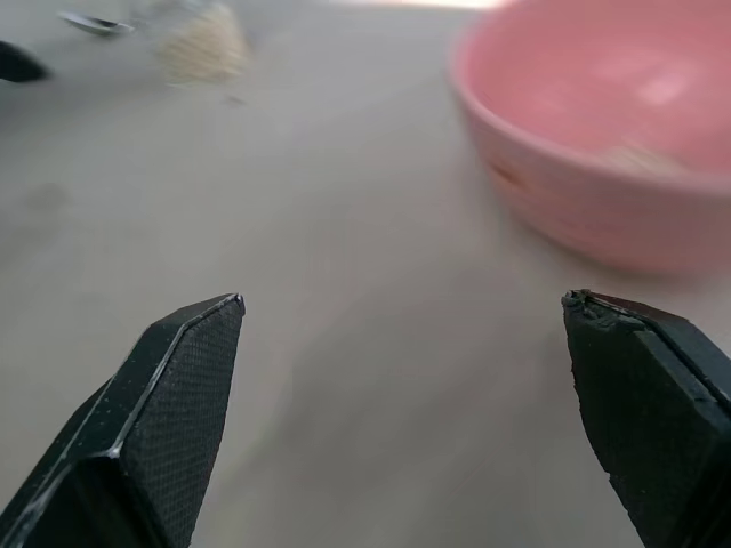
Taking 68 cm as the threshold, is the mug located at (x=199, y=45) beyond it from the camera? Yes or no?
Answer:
no
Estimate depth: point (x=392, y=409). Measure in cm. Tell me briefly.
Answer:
10.9 cm, roughly.
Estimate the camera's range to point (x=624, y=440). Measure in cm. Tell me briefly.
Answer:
7.3 cm, roughly.
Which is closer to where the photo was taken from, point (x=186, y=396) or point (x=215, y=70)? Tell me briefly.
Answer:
Looks like point (x=186, y=396).
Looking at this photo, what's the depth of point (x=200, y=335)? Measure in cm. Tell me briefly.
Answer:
Approximately 7.7 cm.
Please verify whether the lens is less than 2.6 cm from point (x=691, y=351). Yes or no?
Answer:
no
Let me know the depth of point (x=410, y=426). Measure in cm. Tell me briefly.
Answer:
Roughly 10.2 cm from the viewpoint.
